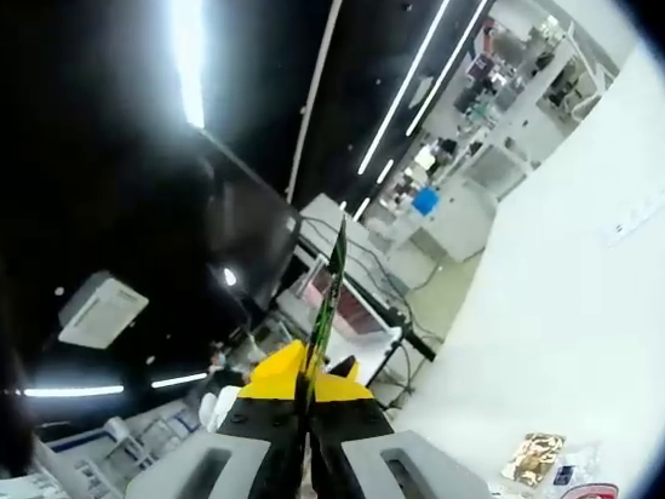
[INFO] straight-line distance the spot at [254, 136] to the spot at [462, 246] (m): 2.6
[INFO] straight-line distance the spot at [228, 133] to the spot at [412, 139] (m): 4.8
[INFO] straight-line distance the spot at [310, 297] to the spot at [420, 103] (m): 5.9
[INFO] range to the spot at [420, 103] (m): 5.0
